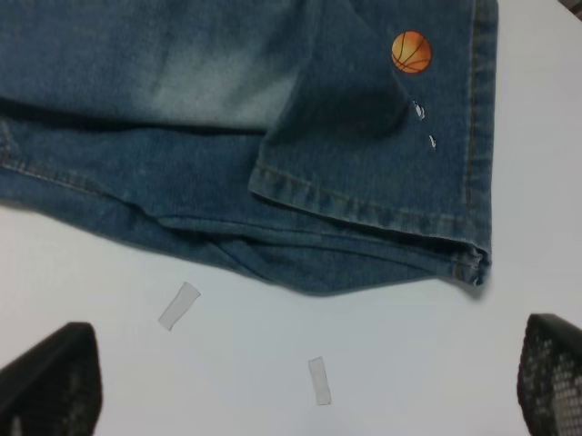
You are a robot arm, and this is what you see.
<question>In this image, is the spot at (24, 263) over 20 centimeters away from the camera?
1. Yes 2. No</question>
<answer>1.</answer>
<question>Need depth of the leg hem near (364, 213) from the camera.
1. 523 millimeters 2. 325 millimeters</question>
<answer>2.</answer>
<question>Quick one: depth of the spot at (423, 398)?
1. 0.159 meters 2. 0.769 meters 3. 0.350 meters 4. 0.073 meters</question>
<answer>3.</answer>
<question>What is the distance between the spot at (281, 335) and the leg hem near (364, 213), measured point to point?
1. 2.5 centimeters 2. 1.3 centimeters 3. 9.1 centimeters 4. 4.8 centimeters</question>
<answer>3.</answer>
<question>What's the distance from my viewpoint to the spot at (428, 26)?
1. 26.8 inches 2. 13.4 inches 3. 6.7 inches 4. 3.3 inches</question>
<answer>2.</answer>
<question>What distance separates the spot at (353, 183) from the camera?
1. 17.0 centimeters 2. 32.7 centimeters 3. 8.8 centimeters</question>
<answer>2.</answer>
